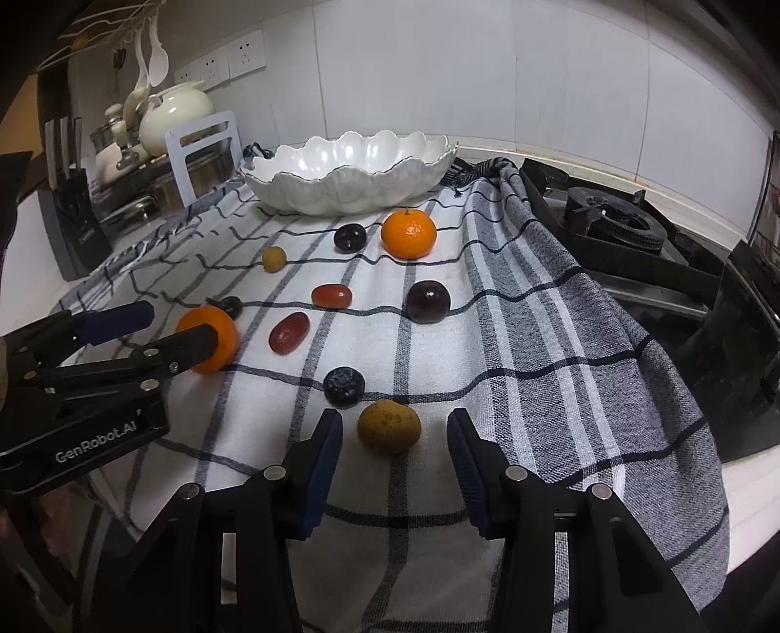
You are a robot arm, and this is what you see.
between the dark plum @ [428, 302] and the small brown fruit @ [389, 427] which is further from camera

dark plum

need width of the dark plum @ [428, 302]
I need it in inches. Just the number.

1.1

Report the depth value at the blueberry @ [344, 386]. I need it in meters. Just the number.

0.146

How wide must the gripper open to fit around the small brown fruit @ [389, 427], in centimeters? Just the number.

2.8

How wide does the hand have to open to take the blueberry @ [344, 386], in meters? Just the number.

0.022

